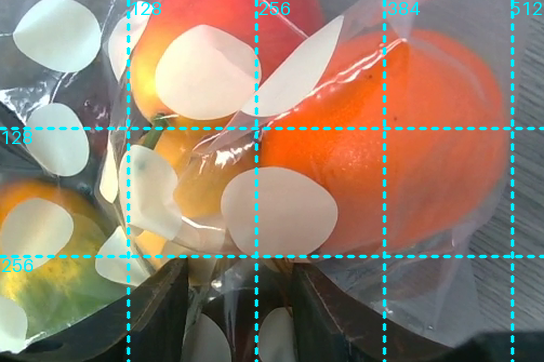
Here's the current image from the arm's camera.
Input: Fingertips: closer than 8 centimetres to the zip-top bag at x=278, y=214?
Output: Yes
